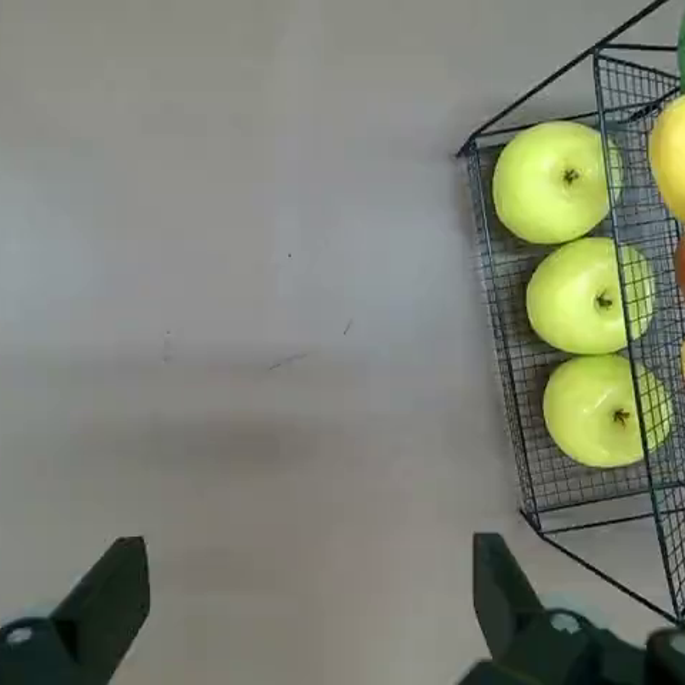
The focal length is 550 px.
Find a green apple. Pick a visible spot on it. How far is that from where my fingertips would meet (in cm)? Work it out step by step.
Where the fingertips would meet: pixel (315, 538), depth ≈ 15.6 cm
Green apple: pixel (551, 196), depth ≈ 47.6 cm
Ahead = object depth − fingertip depth = 47.6 − 15.6 = 32.0 cm
Right of the fingertips ≈ 18.6 cm
Down from the fingertips ≈ -18.3 cm
Straight-line distance = √(ahead² + right² + down²) = √(32.0² + 18.6² + (-18.3)²) = 41.3 cm
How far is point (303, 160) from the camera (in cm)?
57.5
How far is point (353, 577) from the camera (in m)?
0.61
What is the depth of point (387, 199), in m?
0.58
